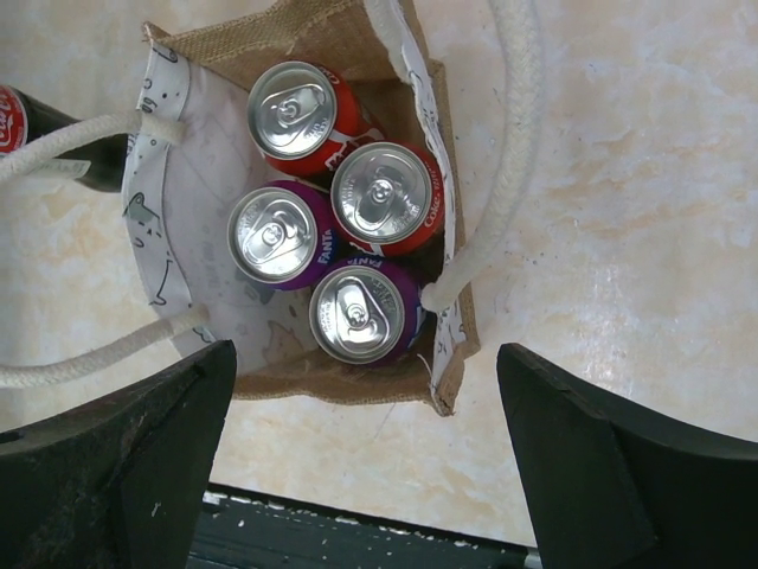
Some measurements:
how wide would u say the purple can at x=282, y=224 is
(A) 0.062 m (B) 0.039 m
(A) 0.062 m
